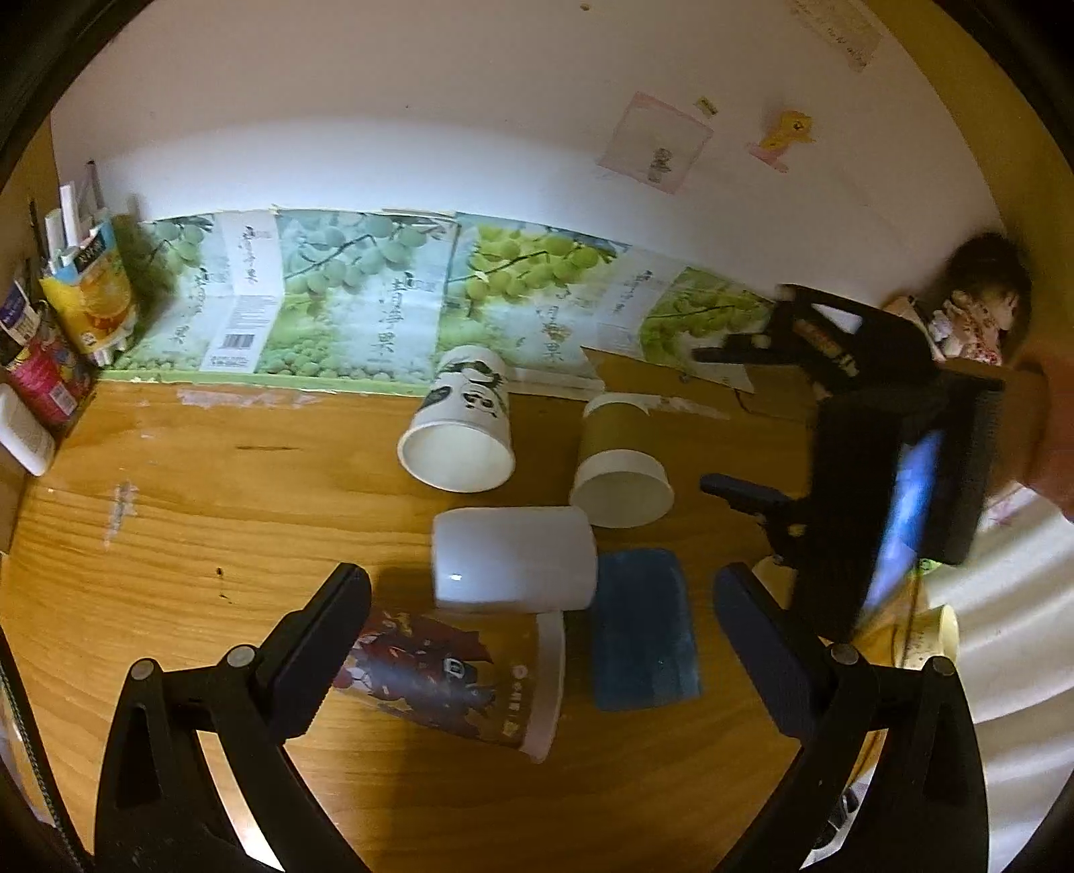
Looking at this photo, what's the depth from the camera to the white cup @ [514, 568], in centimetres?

About 21.8 centimetres.

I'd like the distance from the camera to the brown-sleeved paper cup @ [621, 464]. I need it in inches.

It's 10.3 inches away.

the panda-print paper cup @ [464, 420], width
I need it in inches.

Roughly 2.5 inches.

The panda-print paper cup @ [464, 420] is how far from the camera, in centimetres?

Approximately 23.6 centimetres.

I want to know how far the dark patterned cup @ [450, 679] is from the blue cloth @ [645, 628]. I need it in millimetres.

~118 millimetres

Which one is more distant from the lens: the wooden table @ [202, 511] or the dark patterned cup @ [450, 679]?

The wooden table, I'd say.

